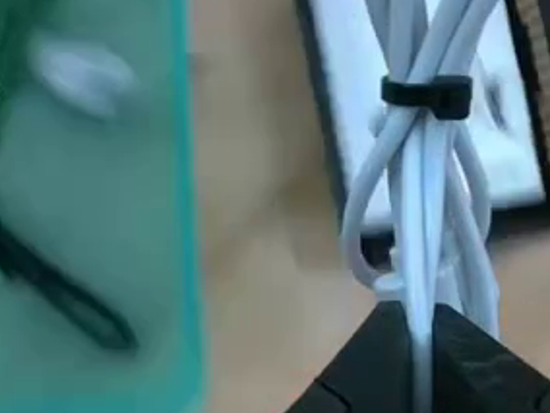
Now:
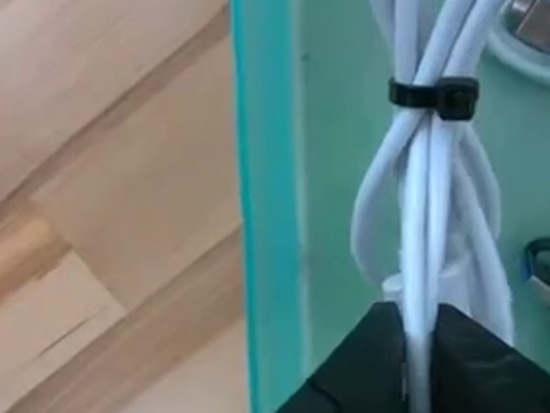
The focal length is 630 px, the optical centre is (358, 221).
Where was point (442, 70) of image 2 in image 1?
moved
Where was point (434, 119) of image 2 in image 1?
moved
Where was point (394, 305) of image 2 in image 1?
on the gripper
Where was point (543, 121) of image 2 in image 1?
out of view
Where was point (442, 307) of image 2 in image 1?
on the gripper
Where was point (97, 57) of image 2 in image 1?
out of view
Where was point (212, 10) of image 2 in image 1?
out of view
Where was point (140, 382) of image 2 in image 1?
out of view
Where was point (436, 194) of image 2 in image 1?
moved
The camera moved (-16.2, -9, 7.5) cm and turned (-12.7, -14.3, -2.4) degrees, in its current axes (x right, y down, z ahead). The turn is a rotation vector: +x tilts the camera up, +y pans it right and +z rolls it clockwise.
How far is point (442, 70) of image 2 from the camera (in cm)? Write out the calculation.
Same point in image 1: it moved, so can't triangulate
Depth ≈ 10.1 cm
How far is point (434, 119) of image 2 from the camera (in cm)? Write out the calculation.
Same point in image 1: it moved, so can't triangulate
Depth ≈ 10.2 cm
